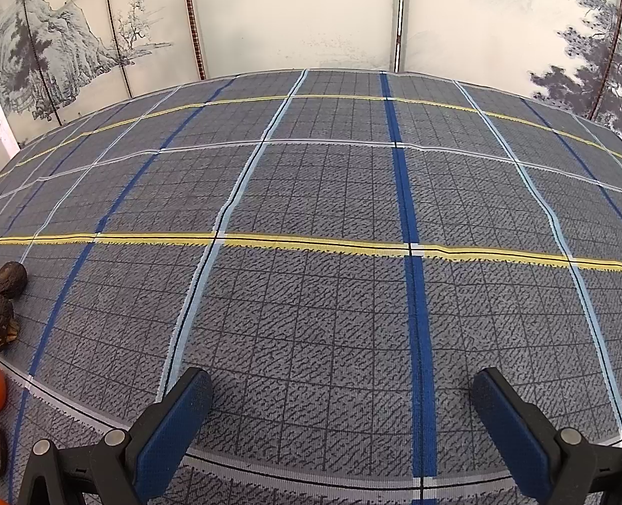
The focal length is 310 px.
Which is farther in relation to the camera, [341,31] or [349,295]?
[341,31]

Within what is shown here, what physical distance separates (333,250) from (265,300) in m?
0.042

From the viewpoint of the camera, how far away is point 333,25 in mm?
571

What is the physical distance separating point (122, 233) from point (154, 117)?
0.225 m

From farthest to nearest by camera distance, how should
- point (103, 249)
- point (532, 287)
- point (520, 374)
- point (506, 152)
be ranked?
point (506, 152)
point (103, 249)
point (532, 287)
point (520, 374)

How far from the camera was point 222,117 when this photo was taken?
286 millimetres

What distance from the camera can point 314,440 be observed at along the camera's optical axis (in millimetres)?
94

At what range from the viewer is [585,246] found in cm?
14.2

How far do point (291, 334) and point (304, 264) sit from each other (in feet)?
0.122

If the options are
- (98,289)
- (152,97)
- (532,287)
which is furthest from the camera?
(152,97)

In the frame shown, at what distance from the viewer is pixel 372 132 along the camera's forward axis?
0.777 ft

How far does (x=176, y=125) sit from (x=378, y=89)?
0.738ft

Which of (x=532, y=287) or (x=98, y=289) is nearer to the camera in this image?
(x=532, y=287)

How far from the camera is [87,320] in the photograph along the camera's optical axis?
13.7cm

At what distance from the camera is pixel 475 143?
0.735 feet

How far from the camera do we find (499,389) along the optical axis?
0.078 metres

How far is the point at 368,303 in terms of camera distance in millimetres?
130

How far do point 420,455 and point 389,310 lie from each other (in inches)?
2.45

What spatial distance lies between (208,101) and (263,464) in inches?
14.53

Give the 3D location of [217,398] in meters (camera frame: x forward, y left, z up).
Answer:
(0.107, 0.038, -0.056)

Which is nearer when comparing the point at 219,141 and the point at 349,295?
the point at 349,295

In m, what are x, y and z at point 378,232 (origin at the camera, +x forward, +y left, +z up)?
(0.159, -0.035, 0.011)

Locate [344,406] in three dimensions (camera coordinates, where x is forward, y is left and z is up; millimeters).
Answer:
(102, -11, -56)
